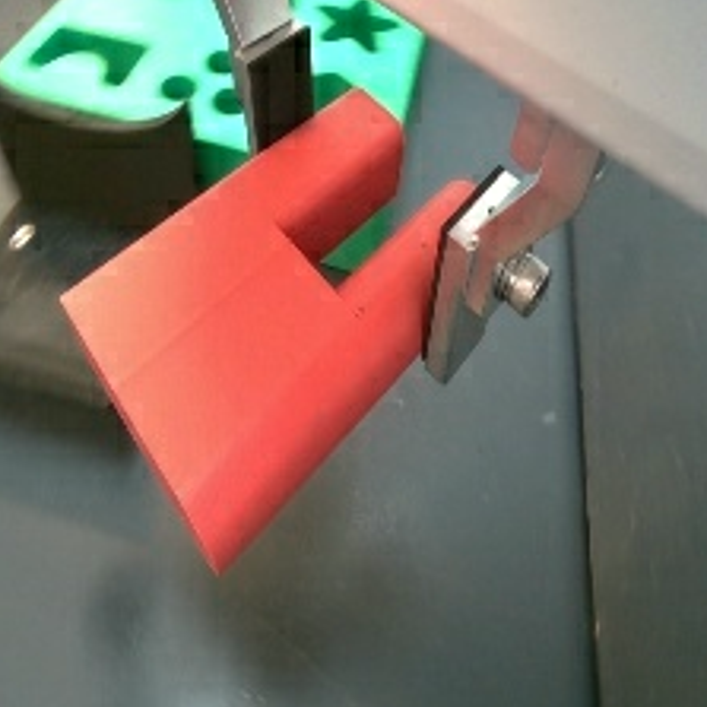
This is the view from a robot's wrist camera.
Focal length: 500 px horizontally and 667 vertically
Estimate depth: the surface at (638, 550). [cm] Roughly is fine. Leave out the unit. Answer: 20
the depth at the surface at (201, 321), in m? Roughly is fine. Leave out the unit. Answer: 0.12
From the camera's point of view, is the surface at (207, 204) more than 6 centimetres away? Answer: yes
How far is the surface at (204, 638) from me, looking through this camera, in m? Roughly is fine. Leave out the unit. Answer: 0.19
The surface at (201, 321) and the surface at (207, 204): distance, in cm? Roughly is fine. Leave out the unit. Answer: 3
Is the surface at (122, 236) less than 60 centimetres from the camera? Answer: yes
